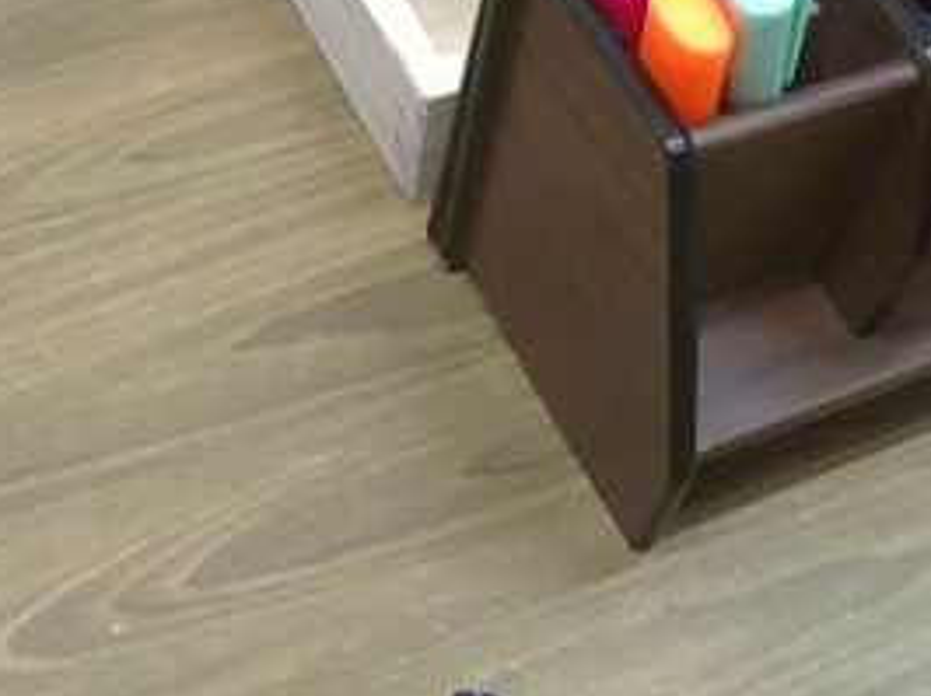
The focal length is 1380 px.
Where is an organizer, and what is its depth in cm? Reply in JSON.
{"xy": [729, 281], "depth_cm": 40.2}
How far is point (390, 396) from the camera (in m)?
0.453
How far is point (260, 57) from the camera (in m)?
0.526
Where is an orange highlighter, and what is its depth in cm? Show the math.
Position in the image: (691, 26)
Edge pixels: (643, 40), (729, 57)
Span in the image = sqrt((729 - 643)^2 + (57 - 40)^2) = 88 px
True span ≈ 2.1 cm
Distance = focal length * true span / span in the image = 1380 * 2.1 / 88 = 32.9 cm
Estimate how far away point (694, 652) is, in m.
0.410
